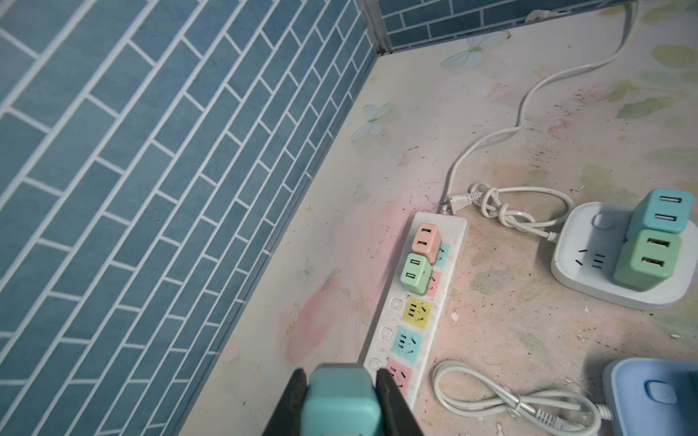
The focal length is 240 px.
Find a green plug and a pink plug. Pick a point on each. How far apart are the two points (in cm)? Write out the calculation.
Green plug: pixel (415, 273), depth ≈ 31.6 cm
Pink plug: pixel (425, 238), depth ≈ 32.7 cm
Difference across the image ≈ 4.6 cm
Depth difference = 32.7 - 31.6 = 1.1 cm
Total distance = sqrt(difference across the image^2 + depth difference^2) = sqrt(4.6^2 + 1.1^2) = 4.7 cm
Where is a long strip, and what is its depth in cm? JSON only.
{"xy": [454, 242], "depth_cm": 35.0}
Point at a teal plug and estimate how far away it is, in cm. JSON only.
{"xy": [340, 400], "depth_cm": 7.2}
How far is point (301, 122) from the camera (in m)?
0.582
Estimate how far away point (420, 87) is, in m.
0.557
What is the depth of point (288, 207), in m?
0.602
